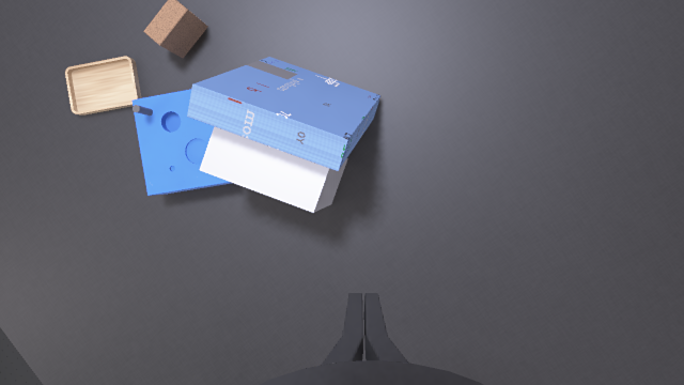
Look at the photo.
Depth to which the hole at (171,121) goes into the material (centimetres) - 1.2 cm
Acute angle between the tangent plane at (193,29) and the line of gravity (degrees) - 0 deg
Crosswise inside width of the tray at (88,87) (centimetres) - 5.2 cm
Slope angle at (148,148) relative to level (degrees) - 0 deg
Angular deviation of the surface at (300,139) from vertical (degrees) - 69 deg
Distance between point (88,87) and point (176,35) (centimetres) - 14.8 cm
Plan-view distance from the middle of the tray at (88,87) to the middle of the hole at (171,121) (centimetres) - 11.4 cm
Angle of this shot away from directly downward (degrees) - 6 deg
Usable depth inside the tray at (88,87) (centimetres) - 0.8 cm
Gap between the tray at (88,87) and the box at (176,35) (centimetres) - 4.6 cm
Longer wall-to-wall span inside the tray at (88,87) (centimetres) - 8.0 cm
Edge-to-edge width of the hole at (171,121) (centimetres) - 2.3 cm
